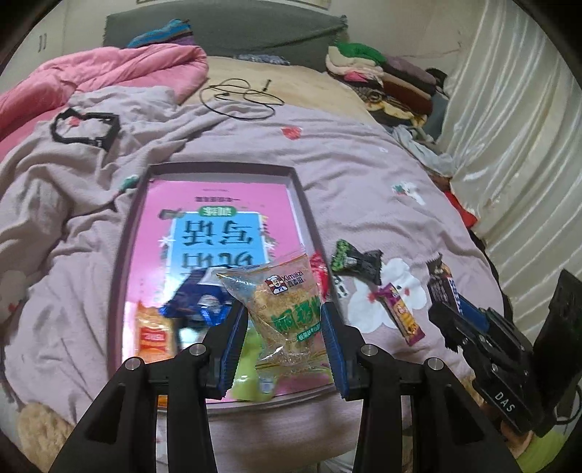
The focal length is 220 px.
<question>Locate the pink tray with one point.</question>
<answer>x=218, y=171</answer>
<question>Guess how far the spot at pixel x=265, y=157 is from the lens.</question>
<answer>37.0 centimetres</answer>
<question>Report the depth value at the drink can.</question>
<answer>No drink can in view</answer>
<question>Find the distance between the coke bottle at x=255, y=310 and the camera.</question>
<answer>Not in view</answer>
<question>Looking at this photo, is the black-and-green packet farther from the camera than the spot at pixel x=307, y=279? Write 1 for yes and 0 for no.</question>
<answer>1</answer>
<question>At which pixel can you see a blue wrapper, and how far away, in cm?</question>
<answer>x=198, y=300, 16.6 centimetres</answer>
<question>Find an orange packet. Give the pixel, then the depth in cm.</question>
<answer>x=152, y=337, 15.5 centimetres</answer>
